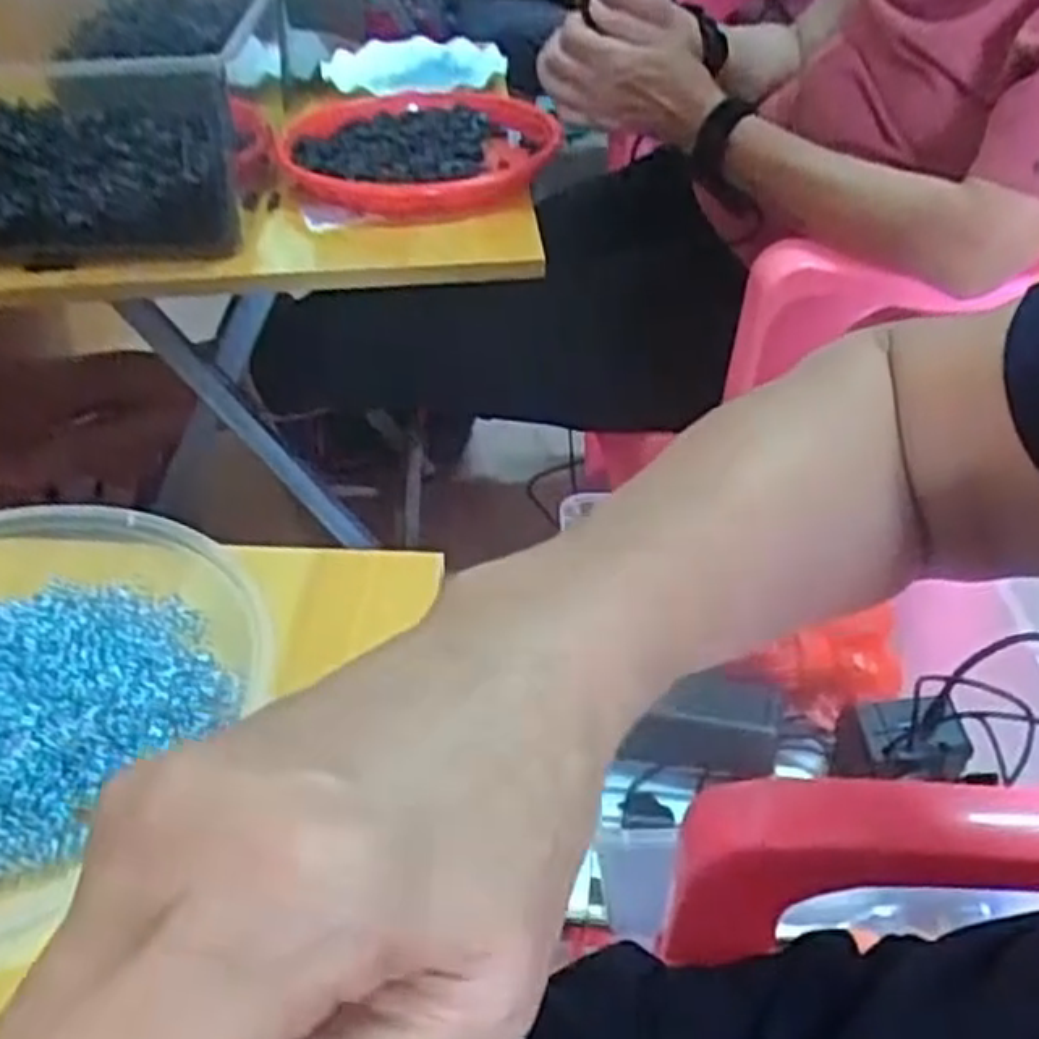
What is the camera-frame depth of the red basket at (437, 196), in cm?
96.3
